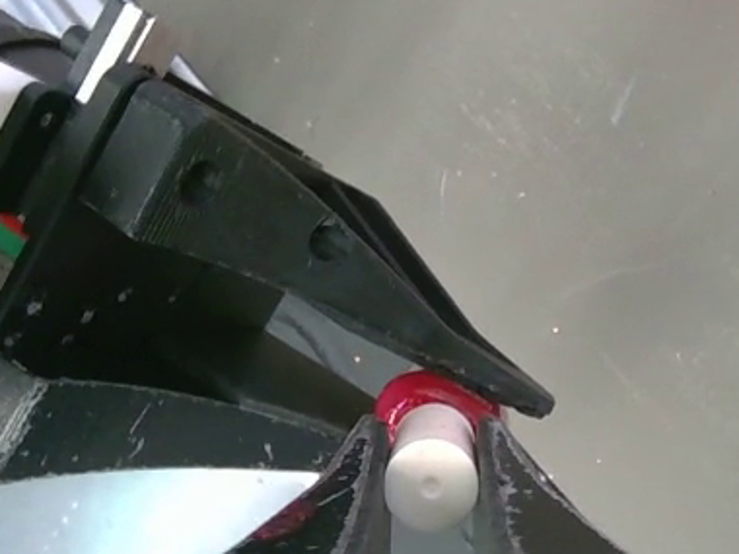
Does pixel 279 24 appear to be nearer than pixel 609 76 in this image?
No

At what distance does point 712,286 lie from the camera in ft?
1.236

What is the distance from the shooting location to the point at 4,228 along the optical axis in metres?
0.128

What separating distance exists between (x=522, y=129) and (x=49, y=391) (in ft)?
1.167

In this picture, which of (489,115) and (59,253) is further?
(489,115)

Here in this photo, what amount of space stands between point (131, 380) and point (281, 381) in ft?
0.142

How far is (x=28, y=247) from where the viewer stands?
0.125m

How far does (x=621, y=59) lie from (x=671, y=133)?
1.99 inches

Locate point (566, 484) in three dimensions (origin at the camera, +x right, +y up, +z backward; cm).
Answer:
(11.0, -11.6, -41.2)

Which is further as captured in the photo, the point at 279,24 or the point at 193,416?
the point at 279,24

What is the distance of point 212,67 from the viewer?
1.850 feet

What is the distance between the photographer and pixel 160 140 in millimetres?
121

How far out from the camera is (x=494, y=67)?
0.449 m

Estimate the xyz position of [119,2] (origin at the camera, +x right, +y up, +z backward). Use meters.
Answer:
(-0.040, 0.045, -0.133)

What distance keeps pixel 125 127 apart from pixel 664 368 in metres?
0.335

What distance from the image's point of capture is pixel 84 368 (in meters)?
0.142

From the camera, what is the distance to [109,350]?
0.154 m

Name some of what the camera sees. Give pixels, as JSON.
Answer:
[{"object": "bottle", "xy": [419, 399]}]
